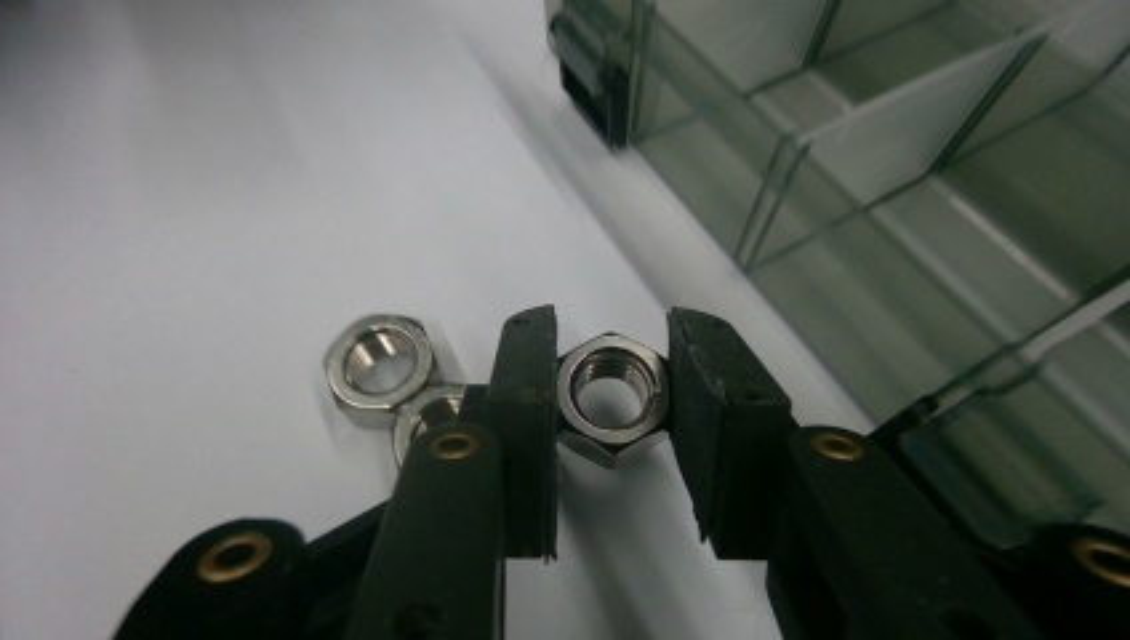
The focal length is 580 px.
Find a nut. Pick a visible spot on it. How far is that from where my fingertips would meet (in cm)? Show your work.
Where the fingertips would meet: pixel (609, 353), depth ≈ 11.2 cm
Nut: pixel (608, 358), depth ≈ 9.8 cm
Ahead = object depth − fingertip depth = 9.8 − 11.2 = -1.4 cm
Right of the fingertips ≈ -0.1 cm
Down from the fingertips ≈ 0.0 cm
Total distance = √(ahead² + right² + down²) = √((-1.4)² + (-0.1)² + 0.0²) = 1.4 cm
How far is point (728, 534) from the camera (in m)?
0.071
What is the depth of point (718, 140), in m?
0.117
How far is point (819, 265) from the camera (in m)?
0.108
